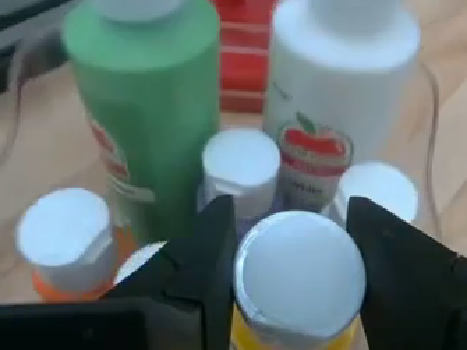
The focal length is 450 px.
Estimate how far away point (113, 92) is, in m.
0.138
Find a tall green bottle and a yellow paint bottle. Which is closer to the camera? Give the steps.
Tall green bottle: at (142, 91), depth ≈ 13.7 cm
Yellow paint bottle: at (294, 299), depth ≈ 8.9 cm
Depths: 8.9 < 13.7
Closer to the camera: yellow paint bottle
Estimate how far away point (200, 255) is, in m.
0.072
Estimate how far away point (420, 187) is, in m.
0.280
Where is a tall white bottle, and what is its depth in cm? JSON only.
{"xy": [345, 77], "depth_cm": 13.7}
